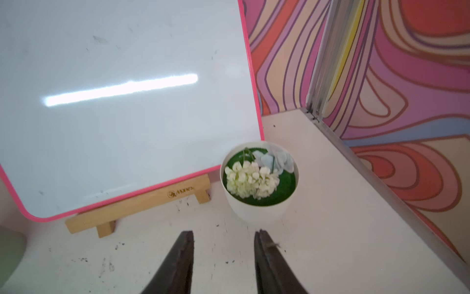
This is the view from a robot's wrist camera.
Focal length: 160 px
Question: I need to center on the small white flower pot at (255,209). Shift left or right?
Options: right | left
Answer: right

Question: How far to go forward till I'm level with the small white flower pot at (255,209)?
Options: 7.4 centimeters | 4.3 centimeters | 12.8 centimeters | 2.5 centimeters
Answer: 7.4 centimeters

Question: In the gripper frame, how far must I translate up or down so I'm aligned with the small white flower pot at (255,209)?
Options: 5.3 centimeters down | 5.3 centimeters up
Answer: 5.3 centimeters down

